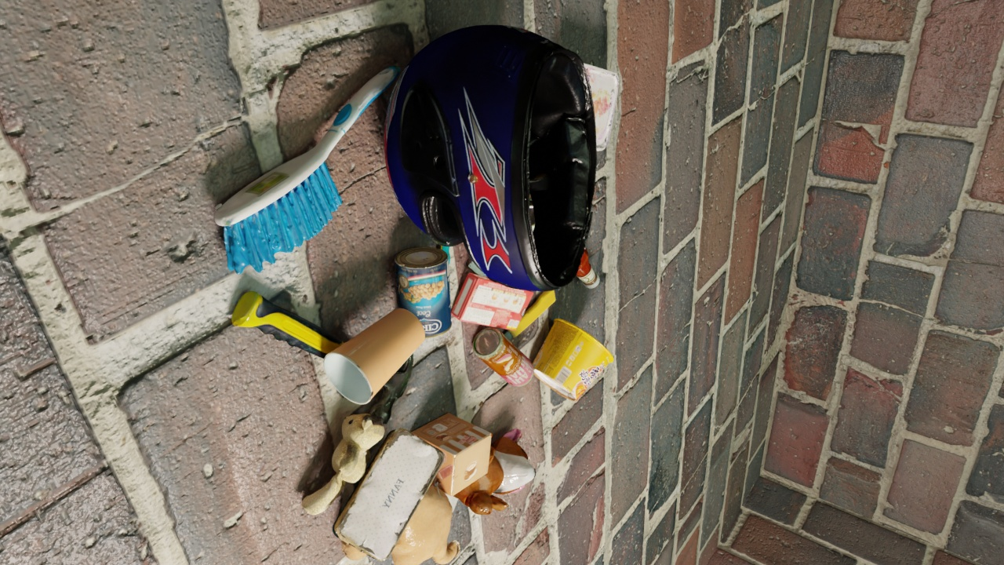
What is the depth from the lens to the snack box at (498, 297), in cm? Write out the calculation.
Edges: (456, 294), (523, 315)
True size across the line of sight ≈ 11.5 cm
Apparent size = √((523 - 456)² + (315 - 294)²) = 70 px
Focal length ≈ 720 px
Distance from the camera = focal length · true size / apparent size = 720 · 11.5 / 70 = 118.3 cm
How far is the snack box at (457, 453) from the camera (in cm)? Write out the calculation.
Edges: (442, 415), (476, 481)
True size across the line of sight ≈ 11.9 cm
Apparent size = √((476 - 442)² + (481 - 415)²) = 74 px
Distance from the camera = focal length · true size / apparent size = 720 · 11.9 / 74 = 115.8 cm
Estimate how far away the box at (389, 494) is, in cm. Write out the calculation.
Edges: (421, 438), (355, 547)
True size across the line of sight ≈ 17.6 cm
Apparent size = √((421 - 355)² + (547 - 438)²) = 127 px
Distance from the camera = focal length · true size / apparent size = 720 · 17.6 / 127 = 99.8 cm
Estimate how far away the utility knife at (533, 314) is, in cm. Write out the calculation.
Edges: (507, 337), (554, 290)
True size across the line of sight ≈ 12.2 cm
Apparent size = √((554 - 507)² + (337 - 290)²) = 66 px
Distance from the camera = focal length · true size / apparent size = 720 · 12.2 / 66 = 133.1 cm
